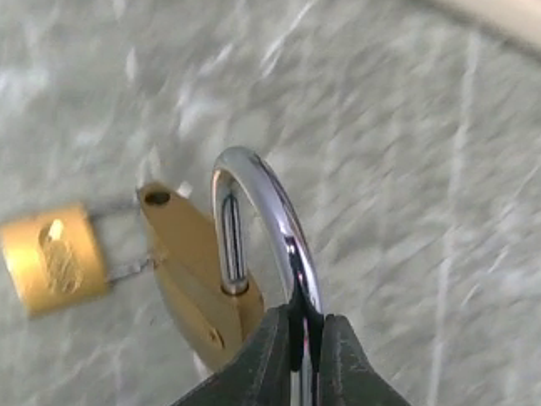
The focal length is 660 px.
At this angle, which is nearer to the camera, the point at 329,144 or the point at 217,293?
the point at 217,293

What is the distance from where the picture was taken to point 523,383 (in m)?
0.342

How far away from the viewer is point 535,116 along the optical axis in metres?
0.360

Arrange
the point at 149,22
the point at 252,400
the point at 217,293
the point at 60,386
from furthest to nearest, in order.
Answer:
the point at 149,22 → the point at 60,386 → the point at 217,293 → the point at 252,400

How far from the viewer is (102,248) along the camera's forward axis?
0.887ft

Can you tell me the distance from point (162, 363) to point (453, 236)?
16.0cm

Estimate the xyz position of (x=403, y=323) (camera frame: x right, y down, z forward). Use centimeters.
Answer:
(6.6, 6.0, 31.8)

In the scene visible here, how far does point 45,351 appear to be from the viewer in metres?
0.259

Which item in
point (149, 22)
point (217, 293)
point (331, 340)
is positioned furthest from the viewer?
point (149, 22)

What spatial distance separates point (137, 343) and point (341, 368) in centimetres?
18.3

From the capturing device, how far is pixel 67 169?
0.881 feet

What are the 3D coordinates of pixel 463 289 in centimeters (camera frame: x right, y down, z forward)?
(10.1, 4.5, 33.3)

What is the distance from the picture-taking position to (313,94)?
1.019ft

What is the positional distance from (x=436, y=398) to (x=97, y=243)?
0.182 meters

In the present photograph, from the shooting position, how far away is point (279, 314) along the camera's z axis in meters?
0.136

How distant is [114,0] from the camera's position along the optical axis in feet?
0.923

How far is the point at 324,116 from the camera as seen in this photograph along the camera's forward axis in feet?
1.023

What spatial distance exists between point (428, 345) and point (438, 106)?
0.123m

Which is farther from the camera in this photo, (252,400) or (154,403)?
(154,403)

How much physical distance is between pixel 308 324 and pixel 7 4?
19.8cm

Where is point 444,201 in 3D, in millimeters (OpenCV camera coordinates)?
(91, -1, 333)

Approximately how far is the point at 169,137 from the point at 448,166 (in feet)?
0.474

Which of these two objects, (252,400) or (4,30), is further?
(4,30)
